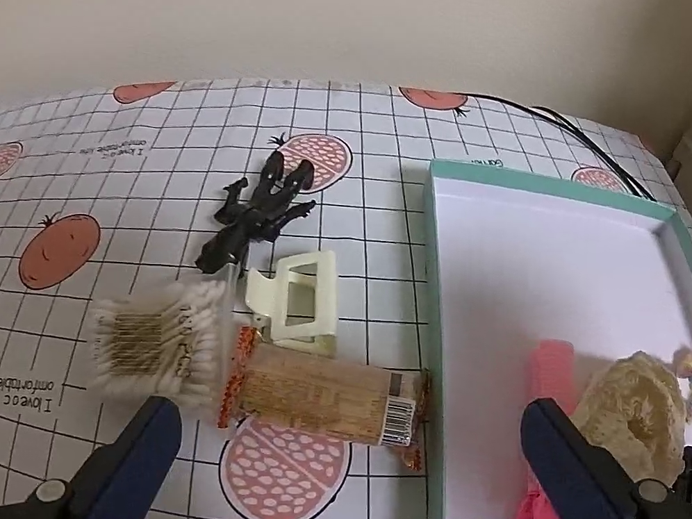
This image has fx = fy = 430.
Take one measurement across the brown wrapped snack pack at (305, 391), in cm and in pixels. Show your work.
Actual size ≈ 9.3 cm
Edge pixels: (230, 375), (422, 416)
Size in pixels = √((422 − 230)² + (416 − 375)²) = 196 px
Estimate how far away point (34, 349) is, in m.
0.21
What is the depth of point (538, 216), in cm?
29.5
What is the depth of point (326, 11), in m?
0.36
